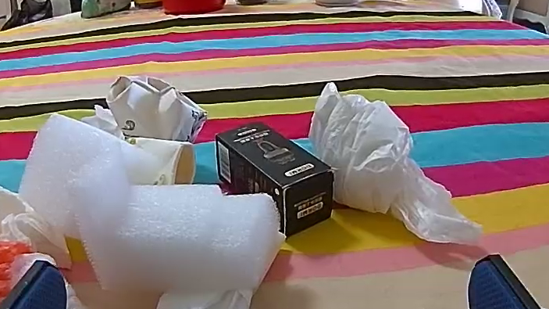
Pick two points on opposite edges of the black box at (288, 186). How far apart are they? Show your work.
True span ~ 9.4 cm
Edge pixels: (218, 134), (329, 217)
Apparent span = sqrt((329 - 218)**2 + (217 - 134)**2) = 139 px
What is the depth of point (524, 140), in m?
0.396
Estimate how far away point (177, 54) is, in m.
0.698
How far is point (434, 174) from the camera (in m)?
0.354
